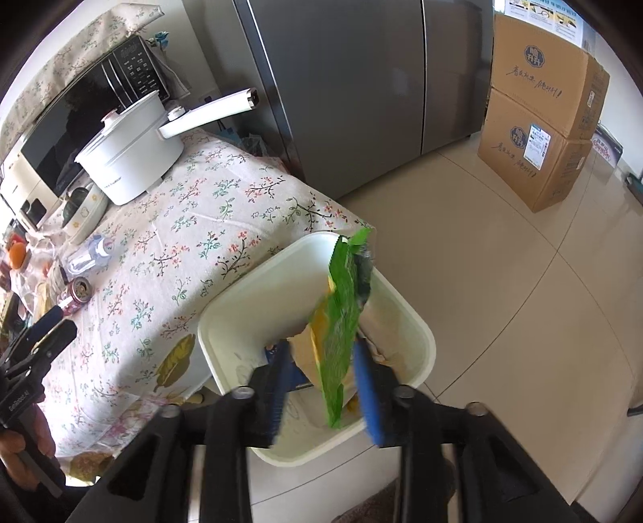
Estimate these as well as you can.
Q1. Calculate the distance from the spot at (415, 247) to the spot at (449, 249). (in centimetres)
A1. around 9.1 cm

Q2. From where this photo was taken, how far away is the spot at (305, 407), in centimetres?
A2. around 43.1 cm

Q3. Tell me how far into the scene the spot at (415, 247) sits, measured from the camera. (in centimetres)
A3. around 58.5 cm

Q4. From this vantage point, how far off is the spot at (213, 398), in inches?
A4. around 19.4 in

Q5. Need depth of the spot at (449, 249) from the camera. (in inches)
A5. around 22.3 in

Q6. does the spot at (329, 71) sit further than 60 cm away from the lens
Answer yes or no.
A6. no

